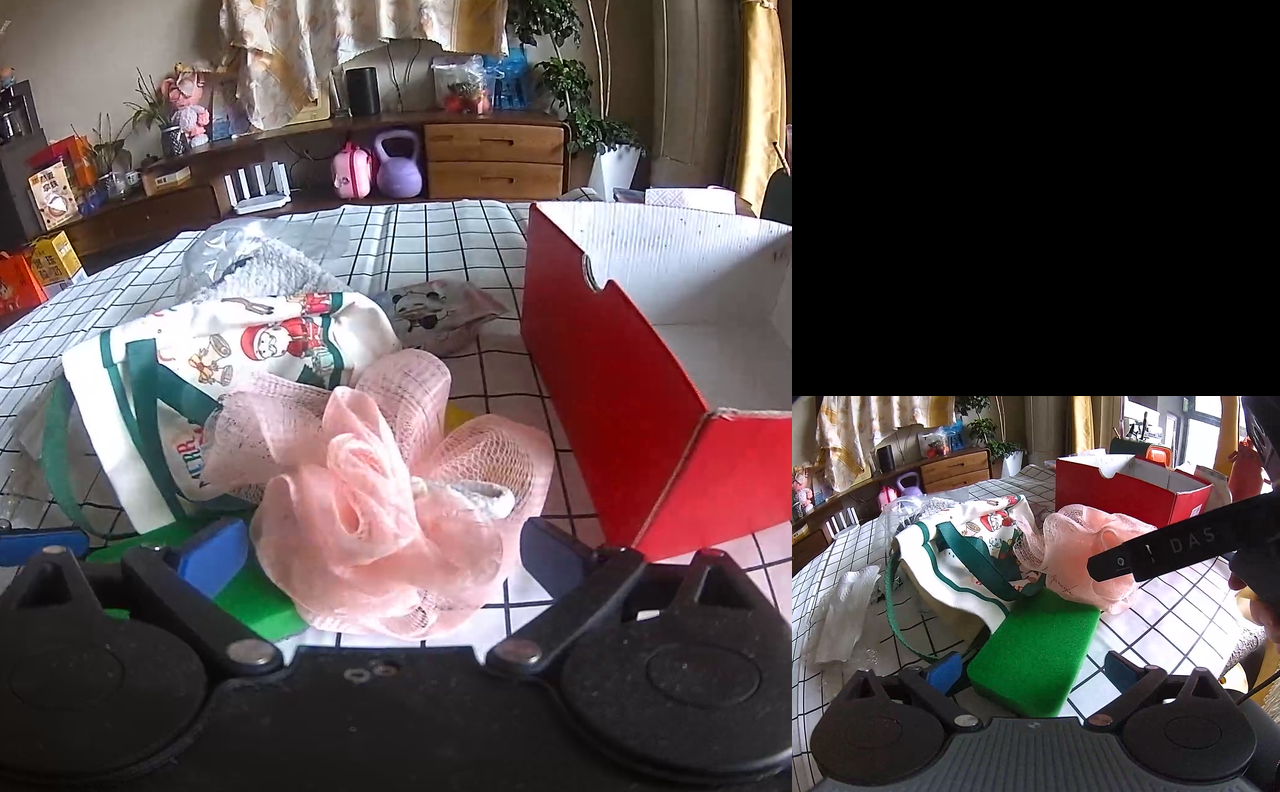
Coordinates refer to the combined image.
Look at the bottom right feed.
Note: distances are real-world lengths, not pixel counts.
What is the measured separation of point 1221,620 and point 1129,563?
7.81 inches

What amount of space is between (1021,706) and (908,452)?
1996 millimetres

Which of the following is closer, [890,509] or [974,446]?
[890,509]

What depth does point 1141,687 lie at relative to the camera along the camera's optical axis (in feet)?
0.254

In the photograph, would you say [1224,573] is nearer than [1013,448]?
Yes

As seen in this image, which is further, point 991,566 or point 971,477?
point 971,477

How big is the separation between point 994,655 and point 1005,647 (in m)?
0.011

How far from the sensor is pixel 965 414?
4.129 feet

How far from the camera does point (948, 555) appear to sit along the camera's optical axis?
0.592ft

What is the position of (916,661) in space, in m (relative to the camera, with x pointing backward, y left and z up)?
(-0.185, 0.107, -0.058)

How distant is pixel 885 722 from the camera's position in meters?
0.050

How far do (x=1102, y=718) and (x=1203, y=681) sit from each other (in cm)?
5.2

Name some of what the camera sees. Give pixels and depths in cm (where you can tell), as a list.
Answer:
- red box (1127, 494): 26.2 cm
- green sponge (1036, 652): 16.0 cm
- pink mesh bath pouf (1085, 561)

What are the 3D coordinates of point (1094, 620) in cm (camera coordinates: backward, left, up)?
(-18.2, -5.0, -1.8)

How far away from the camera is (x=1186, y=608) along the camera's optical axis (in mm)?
225

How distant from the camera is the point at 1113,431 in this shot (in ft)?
4.476

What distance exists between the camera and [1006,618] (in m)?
0.182

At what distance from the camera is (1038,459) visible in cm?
163.0
